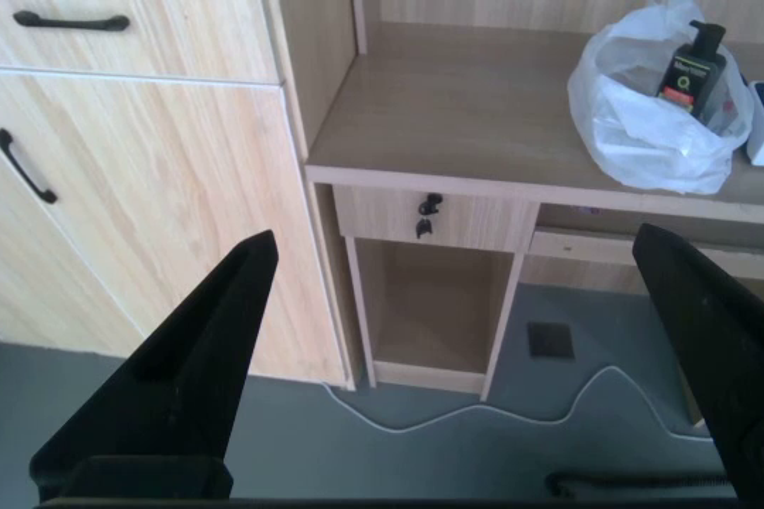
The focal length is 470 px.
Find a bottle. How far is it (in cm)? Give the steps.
Pixel: (698, 64)
Endpoints: (674, 54), (719, 77)
Apparent span = √((719 - 674)² + (77 - 54)²) = 51 px
Real span ≈ 6.8 cm
Distance from the camera = focal length × real span / apparent span = 470 × 6.8 / 51 = 62.7 cm
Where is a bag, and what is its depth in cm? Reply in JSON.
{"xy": [657, 150], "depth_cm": 54.8}
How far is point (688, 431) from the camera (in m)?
1.078
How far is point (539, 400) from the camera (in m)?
1.112
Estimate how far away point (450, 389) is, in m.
1.115
